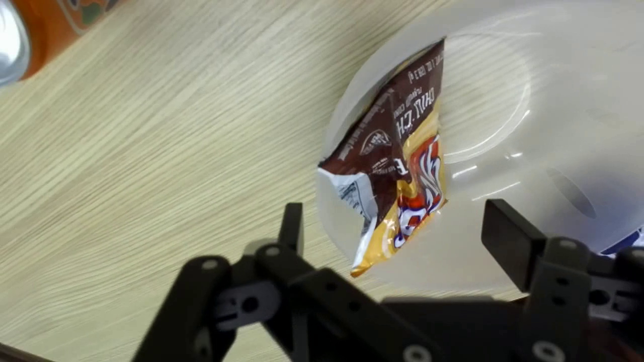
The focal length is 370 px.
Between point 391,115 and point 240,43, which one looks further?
point 240,43

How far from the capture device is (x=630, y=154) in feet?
0.880

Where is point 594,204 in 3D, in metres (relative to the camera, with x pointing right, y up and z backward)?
(0.201, -0.021, -0.274)

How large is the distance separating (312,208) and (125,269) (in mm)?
225

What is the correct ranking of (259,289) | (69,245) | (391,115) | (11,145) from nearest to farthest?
1. (259,289)
2. (391,115)
3. (11,145)
4. (69,245)

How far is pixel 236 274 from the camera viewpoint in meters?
0.111

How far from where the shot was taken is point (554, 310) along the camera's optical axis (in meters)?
0.080

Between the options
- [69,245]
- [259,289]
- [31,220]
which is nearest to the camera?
[259,289]

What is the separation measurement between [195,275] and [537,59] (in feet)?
0.811

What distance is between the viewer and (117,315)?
46.1cm

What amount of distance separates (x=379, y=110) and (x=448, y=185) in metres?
0.146

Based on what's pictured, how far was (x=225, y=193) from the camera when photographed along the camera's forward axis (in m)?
0.321

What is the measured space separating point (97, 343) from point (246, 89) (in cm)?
47.2

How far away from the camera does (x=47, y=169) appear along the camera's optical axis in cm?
30.1

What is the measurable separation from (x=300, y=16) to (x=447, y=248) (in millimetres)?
208

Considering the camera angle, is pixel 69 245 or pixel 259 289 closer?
pixel 259 289

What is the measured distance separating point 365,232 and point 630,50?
21.2cm

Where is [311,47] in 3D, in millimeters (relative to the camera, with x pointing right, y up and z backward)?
(-9, 83, -235)

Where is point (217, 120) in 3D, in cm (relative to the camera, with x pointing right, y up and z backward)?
(-8.0, 4.1, -27.1)

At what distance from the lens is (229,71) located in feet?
0.806

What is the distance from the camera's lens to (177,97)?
0.258 meters

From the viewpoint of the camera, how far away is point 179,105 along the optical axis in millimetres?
262

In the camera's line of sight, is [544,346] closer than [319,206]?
Yes
